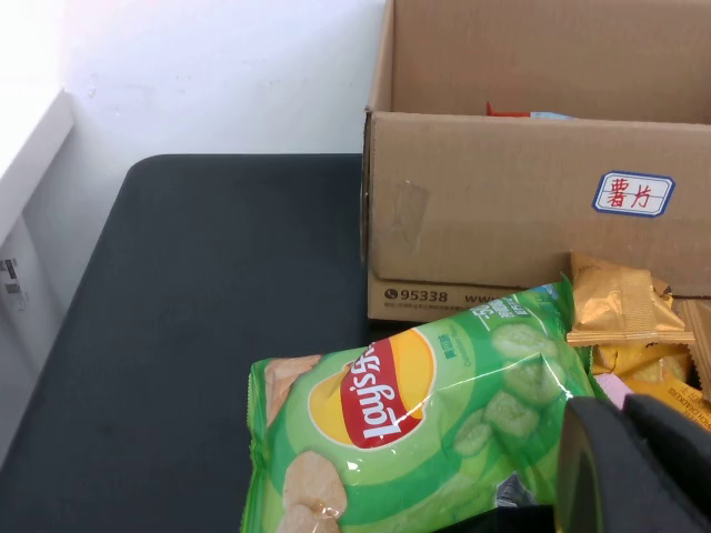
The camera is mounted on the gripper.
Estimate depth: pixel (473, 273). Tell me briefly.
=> Seen from the camera, pixel (473, 273) lies at a depth of 40.7 centimeters.
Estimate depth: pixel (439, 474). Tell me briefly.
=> Seen from the camera, pixel (439, 474) lies at a depth of 28.3 centimeters.
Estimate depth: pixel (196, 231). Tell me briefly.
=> Seen from the camera, pixel (196, 231) lies at a depth of 51.2 centimeters.
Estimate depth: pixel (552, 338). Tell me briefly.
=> Seen from the camera, pixel (552, 338) lies at a depth of 31.1 centimeters.
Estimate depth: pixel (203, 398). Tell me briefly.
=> Seen from the camera, pixel (203, 398) lies at a depth of 38.6 centimeters.
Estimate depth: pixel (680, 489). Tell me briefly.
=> Seen from the camera, pixel (680, 489) lies at a depth of 8.7 centimeters.
